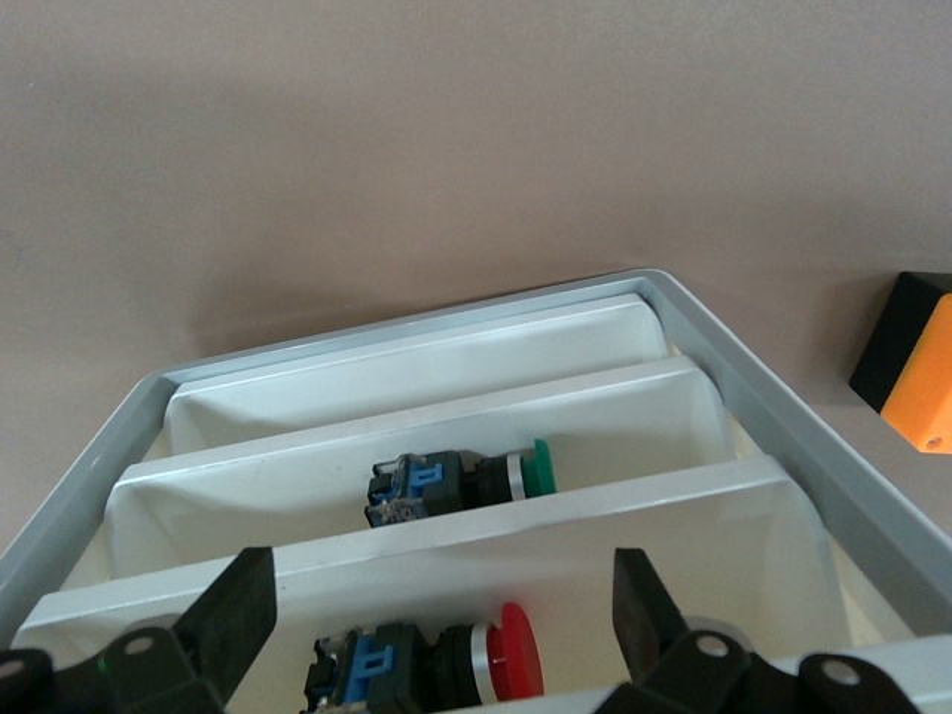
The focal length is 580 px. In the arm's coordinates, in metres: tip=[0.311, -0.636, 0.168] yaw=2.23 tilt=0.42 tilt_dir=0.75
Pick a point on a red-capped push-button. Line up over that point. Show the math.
Red-capped push-button: pixel (432, 665)
Spot straight below the gripper: (445, 520)
Gap right in the picture ≈ -0.007 m
Gap up in the picture ≈ -0.048 m
Picture right, in the arm's axes = (cos(yaw), sin(yaw)) = (cos(2.23), sin(2.23)) = (-0.612, 0.790)
Picture up, in the arm's axes = (-sin(yaw), cos(yaw)) = (-0.790, -0.612)
Move = gap right · picture right + gap up · picture up = -0.007 · (-0.612, 0.790) + (-0.048) · (-0.790, -0.612) = (0.042, 0.024) m
Target = tip + move = (0.311, -0.636) + (0.042, 0.024) = (0.353, -0.612) m
Distance to move = √(0.042² + 0.024²) = 0.048 m
Lined up to begin with (within 0.02 m)? 0.048 ≥ 0.02, so no
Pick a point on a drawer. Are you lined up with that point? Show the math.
Drawer: pixel (446, 387)
Spot straight below the gripper: (445, 520)
Gap right in the picture ≈ -0.001 m
Gap up in the picture ≈ -0.029 m, after correcting for the viewing angle (in raw pixels, the point is above the landing spot)
Picture right, in the arm's axes = (cos(yaw), sin(yaw)) = (cos(2.23), sin(2.23)) = (-0.612, 0.790)
Picture up, in the arm's axes = (-sin(yaw), cos(yaw)) = (-0.790, -0.612)
Move = gap right · picture right + gap up · picture up = -0.001 · (-0.612, 0.790) + (-0.029) · (-0.790, -0.612) = (0.024, 0.017) m
Target = tip + move = (0.311, -0.636) + (0.024, 0.017) = (0.335, -0.619) m
Distance to move = √(0.024² + 0.017²) = 0.029 m
Lined up (within 0.02 m)? 0.029 ≥ 0.02, so no
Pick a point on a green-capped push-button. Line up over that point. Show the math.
Green-capped push-button: pixel (461, 479)
Spot straight below the gripper: (445, 520)
Gap right in the picture ≈ 0.005 m
Gap up in the picture ≈ -0.026 m, after correcting for the viewing angle (in raw pixels, the point is above the landing spot)
Picture right, in the arm's axes = (cos(yaw), sin(yaw)) = (cos(2.23), sin(2.23)) = (-0.612, 0.790)
Picture up, in the arm's axes = (-sin(yaw), cos(yaw)) = (-0.790, -0.612)
Move = gap right · picture right + gap up · picture up = 0.005 · (-0.612, 0.790) + (-0.026) · (-0.790, -0.612) = (0.017, 0.020) m
Target = tip + move = (0.311, -0.636) + (0.017, 0.020) = (0.328, -0.616) m
Distance to move = √(0.017² + 0.020²) = 0.026 m
Lined up to begin with (within 0.02 m)? 0.026 ≥ 0.02, so no
